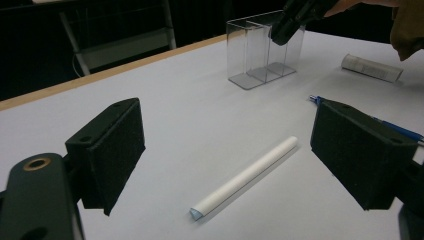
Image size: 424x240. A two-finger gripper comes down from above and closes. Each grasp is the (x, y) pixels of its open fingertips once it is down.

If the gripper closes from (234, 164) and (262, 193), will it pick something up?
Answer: Yes

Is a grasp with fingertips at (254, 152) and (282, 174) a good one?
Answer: Yes

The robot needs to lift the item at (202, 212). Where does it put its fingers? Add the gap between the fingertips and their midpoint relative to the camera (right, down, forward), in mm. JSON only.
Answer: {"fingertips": [[237, 167], [262, 185]], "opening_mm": 33, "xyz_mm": [39, 57, 225]}

